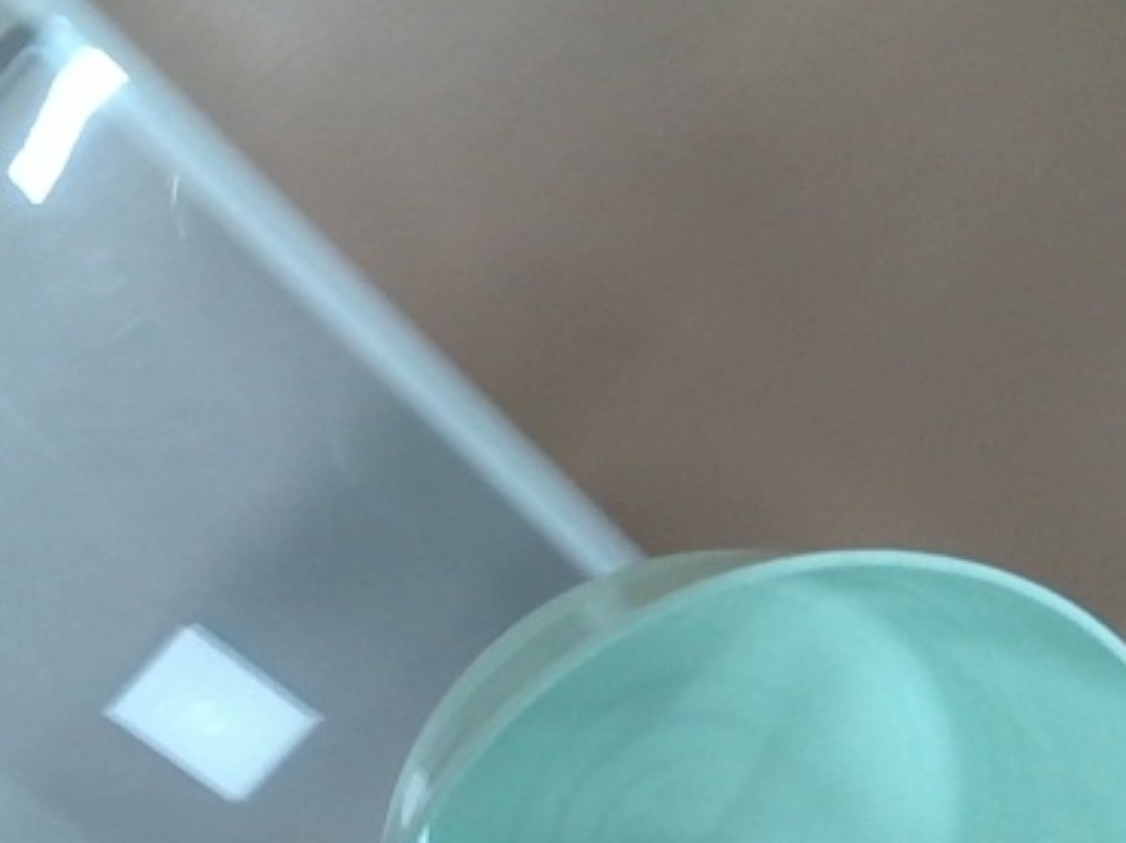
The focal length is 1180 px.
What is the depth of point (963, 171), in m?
0.30
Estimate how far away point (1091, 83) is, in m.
0.30
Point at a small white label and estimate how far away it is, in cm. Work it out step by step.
Position in the image: (199, 701)
Edges: (148, 667), (279, 766)
Size in pixels = √((279 − 148)² + (766 − 667)²) = 164 px
Actual size ≈ 4.6 cm
Depth = focal length × actual size / size in pixels = 1180 × 4.6 / 164 = 33.1 cm
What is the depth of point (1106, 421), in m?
0.33
